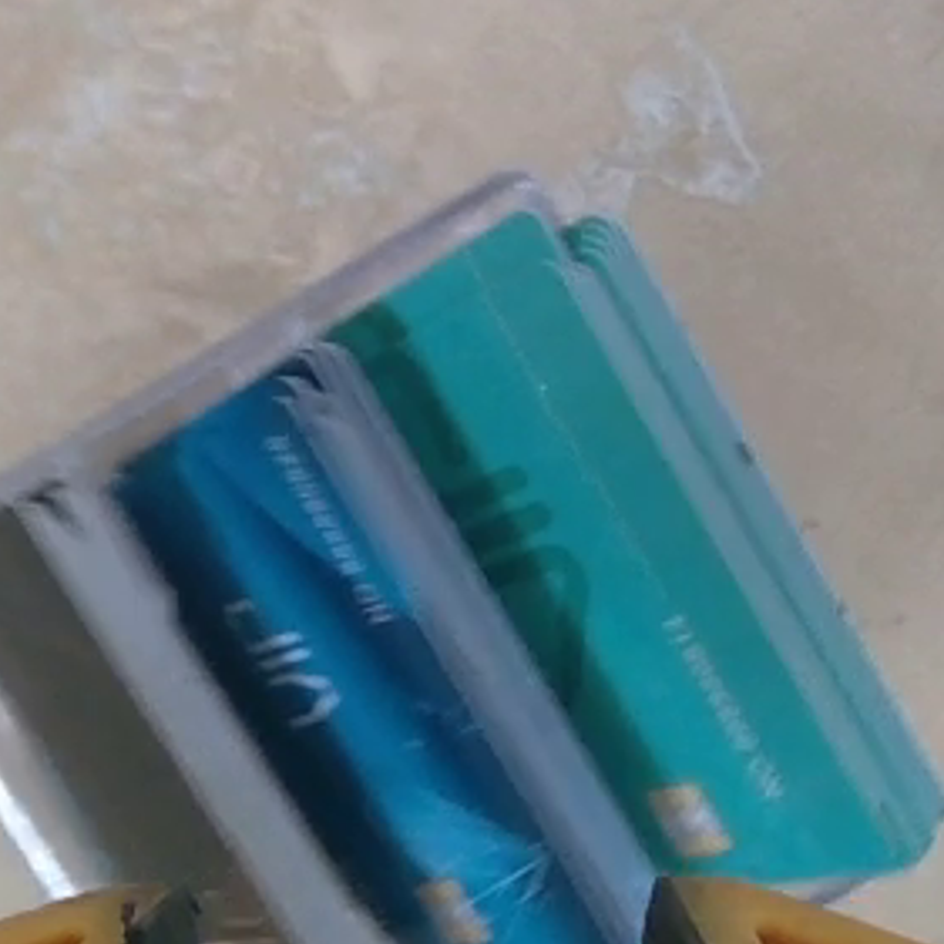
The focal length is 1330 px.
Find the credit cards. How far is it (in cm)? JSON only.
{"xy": [656, 579], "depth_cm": 16.3}
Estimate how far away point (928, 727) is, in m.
0.238
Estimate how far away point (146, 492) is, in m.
0.185
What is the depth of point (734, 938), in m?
0.080
